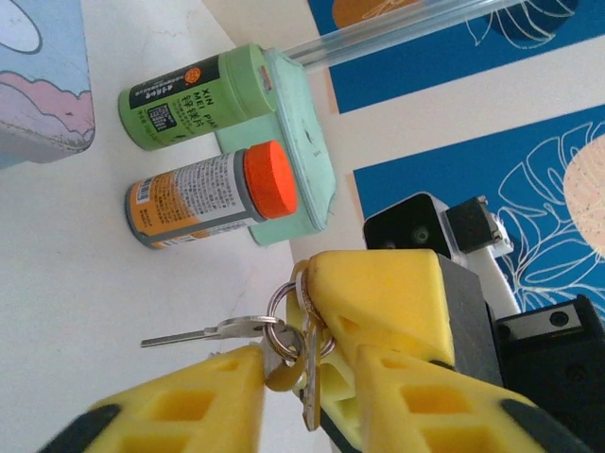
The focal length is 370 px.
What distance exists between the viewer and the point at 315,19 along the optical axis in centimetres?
62.0

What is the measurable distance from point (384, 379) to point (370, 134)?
651mm

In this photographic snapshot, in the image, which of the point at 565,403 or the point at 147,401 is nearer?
the point at 147,401

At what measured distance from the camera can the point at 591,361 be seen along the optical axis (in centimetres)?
11.5

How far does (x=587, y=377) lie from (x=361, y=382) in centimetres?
8.2

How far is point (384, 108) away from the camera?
68.1cm

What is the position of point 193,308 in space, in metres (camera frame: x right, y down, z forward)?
(-0.090, 0.069, 0.304)

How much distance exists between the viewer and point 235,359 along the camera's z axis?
3.25 inches

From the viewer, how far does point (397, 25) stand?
0.65m

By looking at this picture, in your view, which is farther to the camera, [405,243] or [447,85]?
[447,85]

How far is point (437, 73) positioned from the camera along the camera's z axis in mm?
661

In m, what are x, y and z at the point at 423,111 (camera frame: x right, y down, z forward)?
(0.216, -0.202, 0.662)

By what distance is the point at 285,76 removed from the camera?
44.8cm

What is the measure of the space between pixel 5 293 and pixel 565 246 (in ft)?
2.29

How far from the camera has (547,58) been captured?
0.62m

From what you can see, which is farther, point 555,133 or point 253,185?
point 555,133

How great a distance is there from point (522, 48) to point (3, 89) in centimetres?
74.3

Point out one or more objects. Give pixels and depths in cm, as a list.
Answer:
- key (307,363): 9.2 cm
- orange-capped bottle (213,196): 23.6 cm
